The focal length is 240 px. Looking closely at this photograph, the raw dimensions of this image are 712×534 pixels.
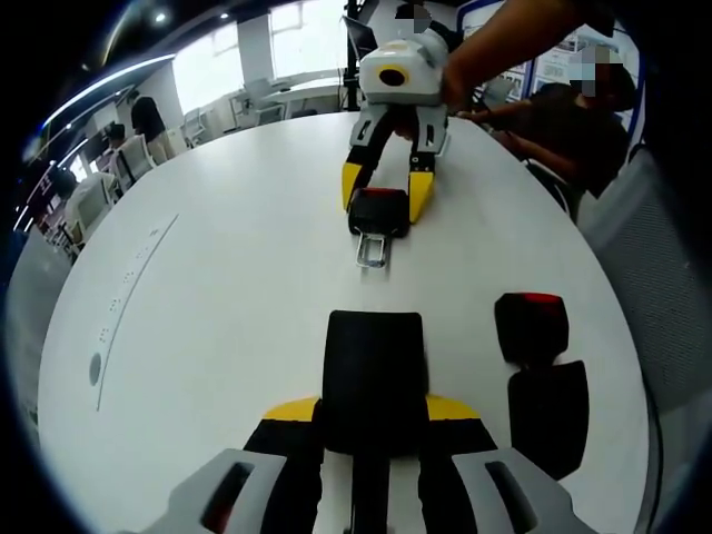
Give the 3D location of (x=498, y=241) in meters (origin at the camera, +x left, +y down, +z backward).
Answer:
(-0.125, -0.040, -0.195)

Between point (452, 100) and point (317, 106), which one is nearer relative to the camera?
point (452, 100)

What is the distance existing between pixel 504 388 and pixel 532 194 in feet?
0.91

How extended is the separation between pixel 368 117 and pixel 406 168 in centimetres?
9.4

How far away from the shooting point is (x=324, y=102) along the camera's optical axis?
1714 mm

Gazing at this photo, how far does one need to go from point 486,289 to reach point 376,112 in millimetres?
204

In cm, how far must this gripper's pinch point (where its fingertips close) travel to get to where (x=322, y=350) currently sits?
4.5

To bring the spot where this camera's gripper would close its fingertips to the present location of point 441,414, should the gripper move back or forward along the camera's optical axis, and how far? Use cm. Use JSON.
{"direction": "back", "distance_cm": 3.1}

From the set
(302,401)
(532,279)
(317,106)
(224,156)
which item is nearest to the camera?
(302,401)

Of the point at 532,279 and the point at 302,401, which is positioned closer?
the point at 302,401

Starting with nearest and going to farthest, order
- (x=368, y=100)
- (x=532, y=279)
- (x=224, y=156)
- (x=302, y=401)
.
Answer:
(x=302, y=401) → (x=532, y=279) → (x=368, y=100) → (x=224, y=156)

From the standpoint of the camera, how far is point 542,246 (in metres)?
0.19

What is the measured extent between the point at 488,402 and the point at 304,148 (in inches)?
16.49

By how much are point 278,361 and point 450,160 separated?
1.091ft

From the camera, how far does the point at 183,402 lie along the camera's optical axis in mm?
116

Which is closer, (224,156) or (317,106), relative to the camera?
(224,156)

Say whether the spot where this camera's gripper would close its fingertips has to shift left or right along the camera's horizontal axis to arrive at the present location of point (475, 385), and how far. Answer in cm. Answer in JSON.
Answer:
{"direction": "right", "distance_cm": 6.3}

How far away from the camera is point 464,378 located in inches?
5.02

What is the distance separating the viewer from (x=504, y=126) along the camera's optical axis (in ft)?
2.40

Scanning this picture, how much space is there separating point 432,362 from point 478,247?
114mm

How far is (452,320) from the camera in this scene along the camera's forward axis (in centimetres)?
15.1

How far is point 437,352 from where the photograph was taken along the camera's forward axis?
0.14 meters

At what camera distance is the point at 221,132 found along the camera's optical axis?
284.6 cm

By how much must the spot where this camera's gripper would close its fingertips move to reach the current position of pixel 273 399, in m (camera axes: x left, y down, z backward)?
(0.060, 0.012, -0.008)

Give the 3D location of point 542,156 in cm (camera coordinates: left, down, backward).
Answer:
(-60.5, -44.1, -55.2)

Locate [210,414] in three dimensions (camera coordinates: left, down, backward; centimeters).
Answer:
(10.4, 8.7, -11.4)

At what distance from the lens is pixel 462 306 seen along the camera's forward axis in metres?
0.16
